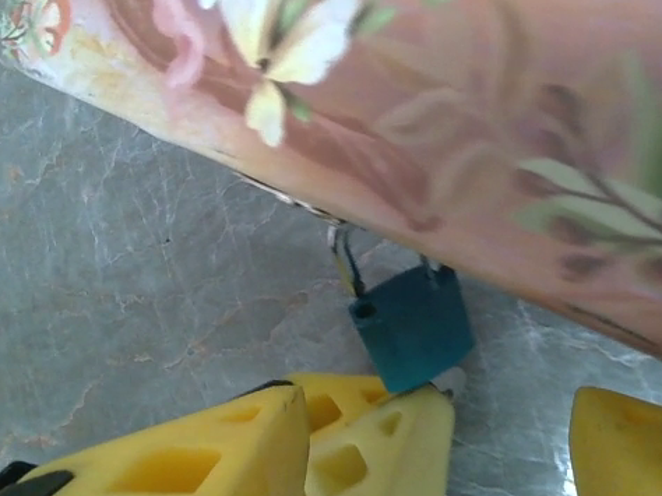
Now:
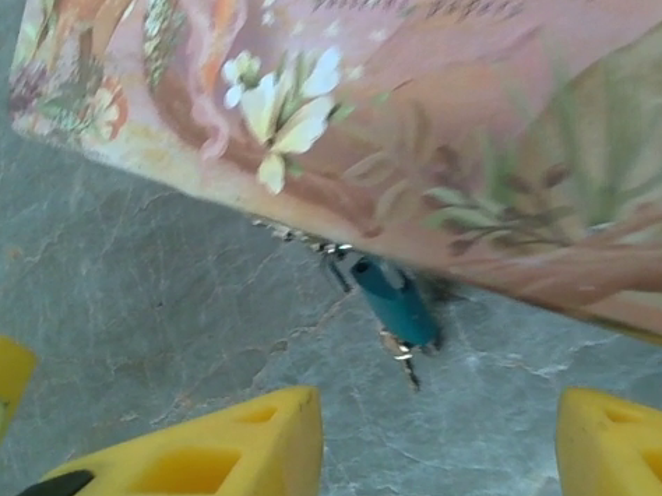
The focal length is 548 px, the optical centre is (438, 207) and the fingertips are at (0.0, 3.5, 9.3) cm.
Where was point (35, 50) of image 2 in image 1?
out of view
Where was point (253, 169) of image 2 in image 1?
[240, 107]
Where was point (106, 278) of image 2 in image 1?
[109, 207]
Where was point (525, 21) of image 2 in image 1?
out of view
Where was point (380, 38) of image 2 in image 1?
out of view
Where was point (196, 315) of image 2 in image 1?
[206, 255]
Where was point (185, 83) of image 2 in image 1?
out of view
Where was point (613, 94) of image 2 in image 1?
out of view
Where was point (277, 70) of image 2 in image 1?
out of view
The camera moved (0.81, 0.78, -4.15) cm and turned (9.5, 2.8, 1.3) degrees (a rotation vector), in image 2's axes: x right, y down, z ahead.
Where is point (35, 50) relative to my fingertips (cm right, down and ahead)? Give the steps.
Same point in image 1: out of view, so can't triangulate
Depth ≈ 16.9 cm
Right of the camera ≈ -12.6 cm
Down from the camera ≈ -4.9 cm
From the fingertips = (right, down, depth) - fingertips = (-12.6, -4.9, 16.9) - (0.0, 3.5, 9.3) = (-12.6, -8.4, 7.6) cm
Between the fingers? no
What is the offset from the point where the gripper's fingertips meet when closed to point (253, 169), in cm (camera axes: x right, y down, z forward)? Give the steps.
Same point in image 1: (240, 107)
Lens distortion: small
Corrected for the turn = (240, 107) rotated by (-9.5, -2.8, -1.3) degrees = (211, 203)
Parallax in x = 211 - 253 = -42 px
Pixels from centre = 211 - 438 = -227 px
Depth = (focal length · move right - pixels from centre · move ahead) / parallax = (548 · 0.81 - (-227) · (-4.15)) / (-42) = (443.88 - 942.05) / (-42) = -498.17 / (-42) = 11.9 cm
Right of the camera = (x - centre x) · depth / focal length = (253 - 438) · 11.9 / 548 = -4.0 cm
Down from the camera = (y - centre y) · depth / focal length = (169 - 207) · 11.9 / 548 = -0.8 cm
From the fingertips = (right, down, depth) - fingertips = (-4.0, -0.8, 11.9) - (0.0, 3.5, 9.3) = (-4.0, -4.3, 2.6) cm
Between the fingers? no
